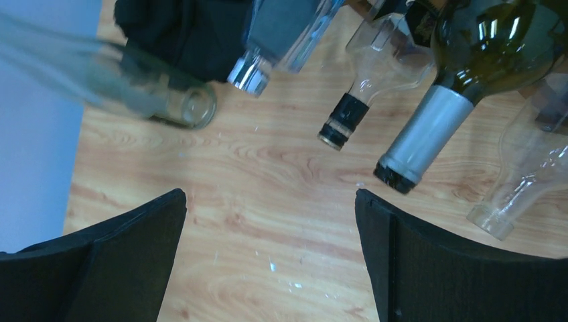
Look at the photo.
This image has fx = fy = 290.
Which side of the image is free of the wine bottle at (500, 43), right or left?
left
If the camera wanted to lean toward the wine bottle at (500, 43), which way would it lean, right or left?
right
